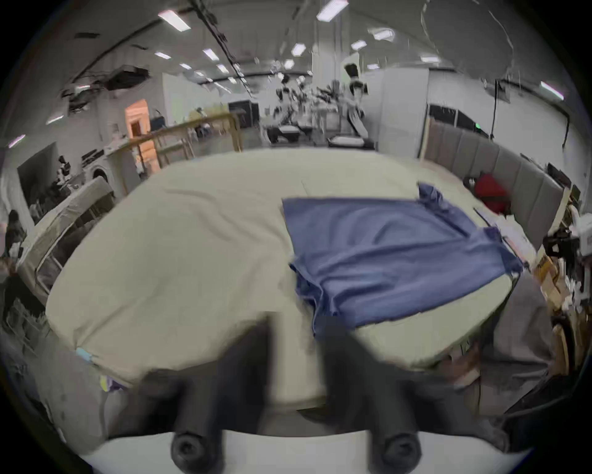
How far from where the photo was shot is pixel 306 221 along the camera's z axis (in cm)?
38.0

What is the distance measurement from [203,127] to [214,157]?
6090 mm

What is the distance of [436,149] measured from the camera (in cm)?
93.4

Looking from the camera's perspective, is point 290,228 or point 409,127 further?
point 409,127

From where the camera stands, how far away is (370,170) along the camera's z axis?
709 mm

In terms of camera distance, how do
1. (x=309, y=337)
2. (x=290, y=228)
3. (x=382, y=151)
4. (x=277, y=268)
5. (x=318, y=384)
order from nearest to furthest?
(x=318, y=384) < (x=309, y=337) < (x=277, y=268) < (x=290, y=228) < (x=382, y=151)

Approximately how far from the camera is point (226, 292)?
25.0 centimetres

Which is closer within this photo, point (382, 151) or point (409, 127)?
point (409, 127)

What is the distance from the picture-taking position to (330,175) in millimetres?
628

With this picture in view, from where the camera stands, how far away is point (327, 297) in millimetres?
226

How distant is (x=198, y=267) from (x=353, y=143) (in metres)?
2.630

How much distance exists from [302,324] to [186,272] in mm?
221

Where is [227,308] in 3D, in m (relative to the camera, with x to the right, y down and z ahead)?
(-0.101, 0.103, 0.231)

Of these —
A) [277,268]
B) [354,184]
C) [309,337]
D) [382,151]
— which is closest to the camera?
[309,337]

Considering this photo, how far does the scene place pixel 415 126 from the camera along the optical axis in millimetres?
2009

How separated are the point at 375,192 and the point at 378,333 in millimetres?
451

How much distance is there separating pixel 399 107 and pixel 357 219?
3.230 m

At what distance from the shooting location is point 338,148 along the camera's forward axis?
235.0cm

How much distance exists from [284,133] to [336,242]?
3.656 metres

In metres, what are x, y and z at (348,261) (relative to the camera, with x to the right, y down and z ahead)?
(0.088, 0.039, 0.282)

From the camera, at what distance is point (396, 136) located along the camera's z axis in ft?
8.021

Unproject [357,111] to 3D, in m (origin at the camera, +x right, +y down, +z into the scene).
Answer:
(0.915, -1.881, 2.066)
